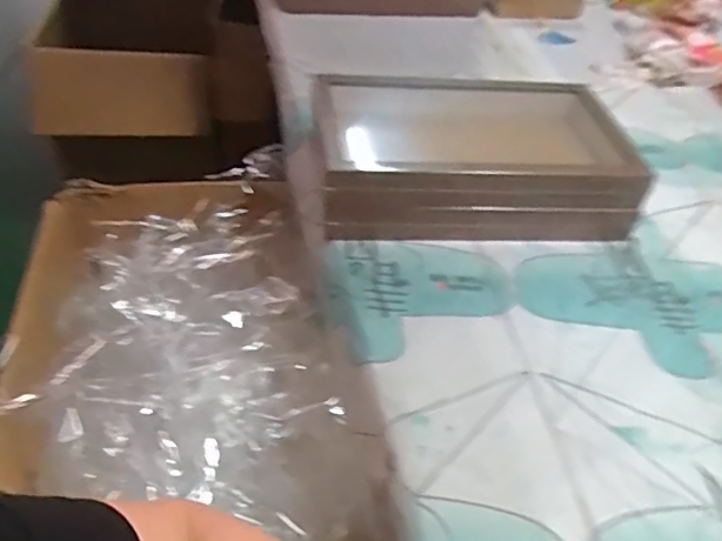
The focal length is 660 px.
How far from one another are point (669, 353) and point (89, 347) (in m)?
0.590

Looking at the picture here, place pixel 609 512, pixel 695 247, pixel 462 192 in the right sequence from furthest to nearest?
pixel 695 247 → pixel 462 192 → pixel 609 512

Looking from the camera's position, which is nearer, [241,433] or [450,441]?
[450,441]

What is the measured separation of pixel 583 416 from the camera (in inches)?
22.26

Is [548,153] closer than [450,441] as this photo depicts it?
No

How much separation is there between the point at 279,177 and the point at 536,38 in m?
0.592

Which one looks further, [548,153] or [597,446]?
[548,153]

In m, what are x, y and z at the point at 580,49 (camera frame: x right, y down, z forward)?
(0.386, -0.388, 1.155)

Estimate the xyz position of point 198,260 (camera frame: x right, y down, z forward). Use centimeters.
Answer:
(-19.6, -1.2, 79.0)

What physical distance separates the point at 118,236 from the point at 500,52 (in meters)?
0.726

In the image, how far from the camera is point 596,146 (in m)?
0.817

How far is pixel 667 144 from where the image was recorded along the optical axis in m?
0.933

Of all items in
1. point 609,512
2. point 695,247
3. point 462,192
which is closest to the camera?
point 609,512

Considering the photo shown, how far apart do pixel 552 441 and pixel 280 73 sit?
2.306 ft

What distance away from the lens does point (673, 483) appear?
0.521 meters

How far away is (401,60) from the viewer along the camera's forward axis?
43.07 inches

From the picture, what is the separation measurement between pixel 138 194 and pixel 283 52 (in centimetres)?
32.1

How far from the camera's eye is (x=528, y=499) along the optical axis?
50.0 centimetres

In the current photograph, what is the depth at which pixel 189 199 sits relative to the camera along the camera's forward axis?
0.874 m

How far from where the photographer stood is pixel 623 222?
732 mm

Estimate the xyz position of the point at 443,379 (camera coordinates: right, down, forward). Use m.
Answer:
(0.073, 0.096, 0.581)

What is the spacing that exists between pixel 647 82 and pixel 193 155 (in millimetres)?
903

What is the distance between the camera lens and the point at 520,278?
2.265 ft
